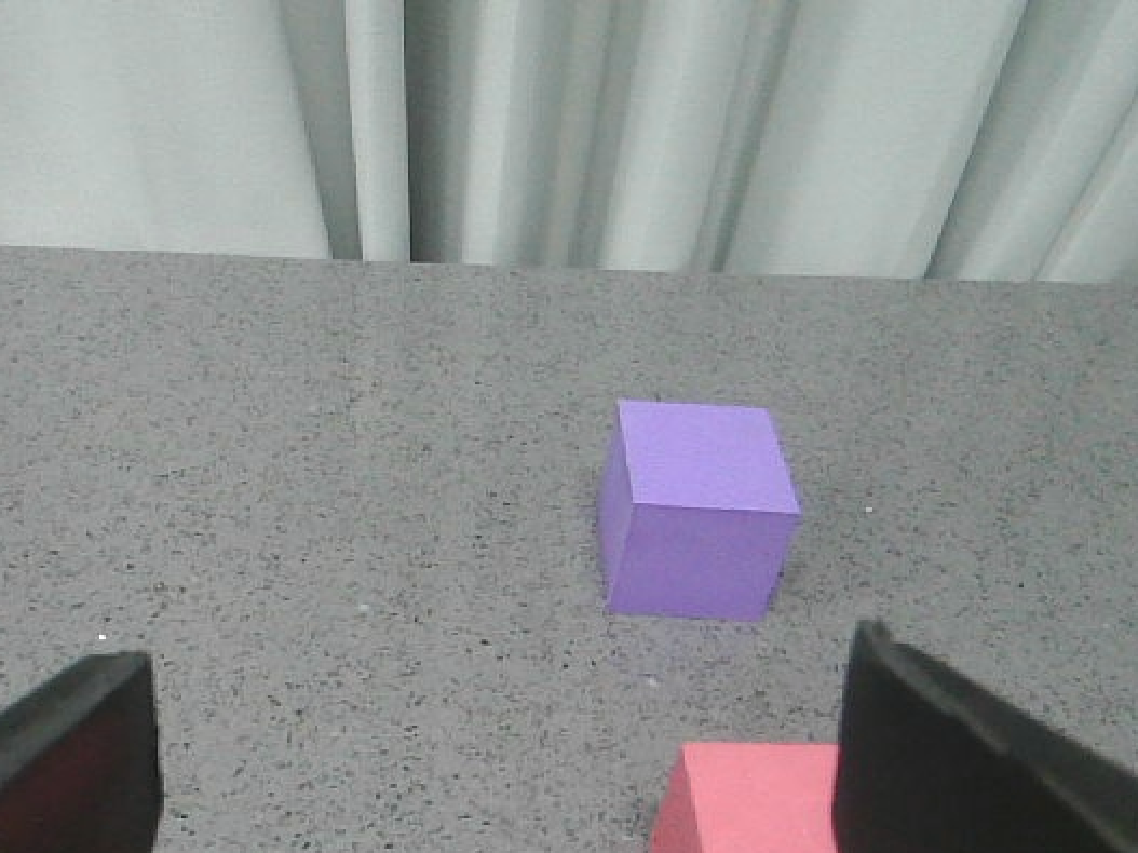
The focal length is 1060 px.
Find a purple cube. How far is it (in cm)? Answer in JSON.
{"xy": [696, 506], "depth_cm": 37.6}
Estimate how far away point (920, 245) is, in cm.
61.5
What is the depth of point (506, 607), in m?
0.411
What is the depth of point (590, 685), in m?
0.387
